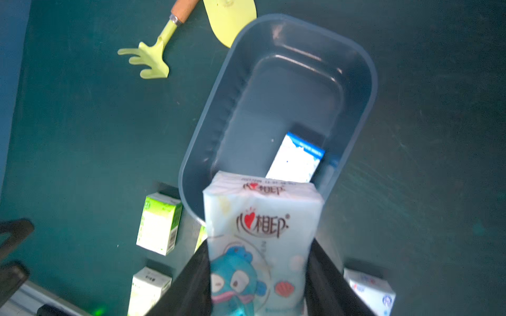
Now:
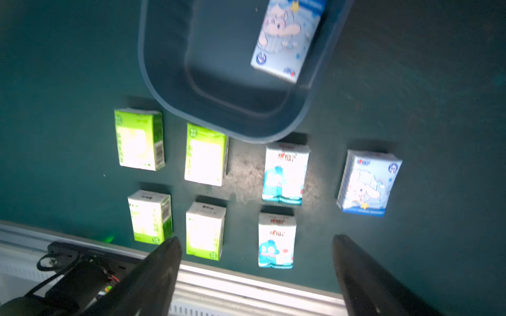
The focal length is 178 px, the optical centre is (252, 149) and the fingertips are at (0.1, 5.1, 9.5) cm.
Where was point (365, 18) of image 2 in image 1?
[356, 159]
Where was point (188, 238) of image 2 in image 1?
out of view
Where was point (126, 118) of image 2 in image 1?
[154, 205]
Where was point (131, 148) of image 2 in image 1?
[150, 231]
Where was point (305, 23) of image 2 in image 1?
[308, 163]
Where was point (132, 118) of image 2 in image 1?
[159, 206]
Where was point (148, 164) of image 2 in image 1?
[161, 248]
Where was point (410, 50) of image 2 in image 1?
[395, 190]
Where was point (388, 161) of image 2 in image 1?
[381, 292]
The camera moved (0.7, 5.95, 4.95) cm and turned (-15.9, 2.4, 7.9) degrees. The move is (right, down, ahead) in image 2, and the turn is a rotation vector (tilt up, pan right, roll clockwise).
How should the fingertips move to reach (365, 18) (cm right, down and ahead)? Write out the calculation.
Match in image 1: (356, 159)
Lens distortion: small, but non-square pixels can throw off triangulation
Estimated depth ≈ 18.8 cm
Right of the camera ≈ 12.0 cm
Down from the camera ≈ -12.9 cm
Offset = (right, down, depth) − fingertips = (12.0, -12.9, 18.8) − (0.1, 5.1, 9.5) = (11.9, -18.0, 9.3) cm
Between the fingers? no
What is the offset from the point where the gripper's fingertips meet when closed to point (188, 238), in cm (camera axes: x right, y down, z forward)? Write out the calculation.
Match in image 1: out of view, so can't triangulate
Estimated depth ≈ 25.9 cm
Right of the camera ≈ -9.4 cm
Down from the camera ≈ 12.1 cm
Offset = (right, down, depth) − fingertips = (-9.4, 12.1, 25.9) − (0.1, 5.1, 9.5) = (-9.5, 7.0, 16.4) cm
Between the fingers? no
